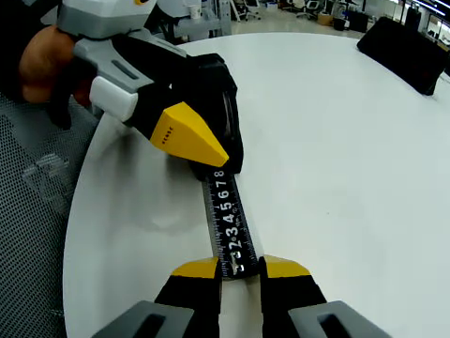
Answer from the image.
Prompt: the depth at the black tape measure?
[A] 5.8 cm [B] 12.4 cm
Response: [B] 12.4 cm

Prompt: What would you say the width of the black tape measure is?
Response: 2.4 cm

